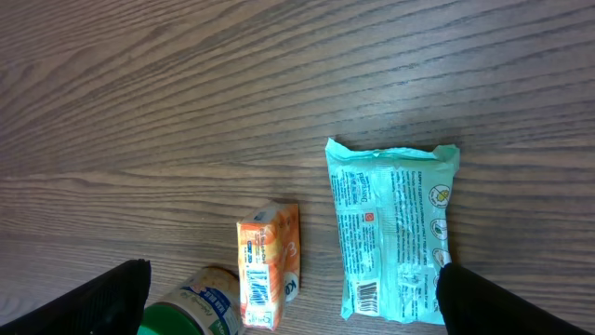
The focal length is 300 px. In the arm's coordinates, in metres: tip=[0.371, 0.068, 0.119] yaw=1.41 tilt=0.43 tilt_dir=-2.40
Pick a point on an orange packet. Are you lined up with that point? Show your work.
Orange packet: pixel (270, 227)
Going straight down, the gripper lands at: (350, 197)
Error right in the picture ≈ -0.045 m
Error up in the picture ≈ -0.017 m
Picture right, in the arm's axes = (cos(yaw), sin(yaw)) = (cos(1.41), sin(1.41)) = (0.160, 0.987)
Picture up, in the arm's axes = (-sin(yaw), cos(yaw)) = (-0.987, 0.160)
Move = error right × picture right + error up × picture up = -0.045 × (0.160, 0.987) + (-0.017) × (-0.987, 0.160) = (0.010, -0.047) m
Target = tip + move = (0.371, 0.068) + (0.010, -0.047) = (0.381, 0.021) m
Distance to move = √(0.010² + (-0.047)²) = 0.048 m
Lined up (within 0.02 m)? 0.048 ≥ 0.02, so no
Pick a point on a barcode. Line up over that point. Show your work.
Barcode: pixel (366, 289)
Going straight down, the gripper lands at: (350, 197)
Error right in the picture ≈ 0.012 m
Error up in the picture ≈ -0.062 m
Picture right, in the arm's axes = (cos(yaw), sin(yaw)) = (cos(1.41), sin(1.41)) = (0.160, 0.987)
Picture up, in the arm's axes = (-sin(yaw), cos(yaw)) = (-0.987, 0.160)
Move = error right × picture right + error up × picture up = 0.012 × (0.160, 0.987) + (-0.062) × (-0.987, 0.160) = (0.063, 0.002) m
Target = tip + move = (0.371, 0.068) + (0.063, 0.002) = (0.434, 0.070) m
Distance to move = √(0.063² + 0.002²) = 0.063 m
Lined up already (within 0.02 m)? 0.063 ≥ 0.02, so no
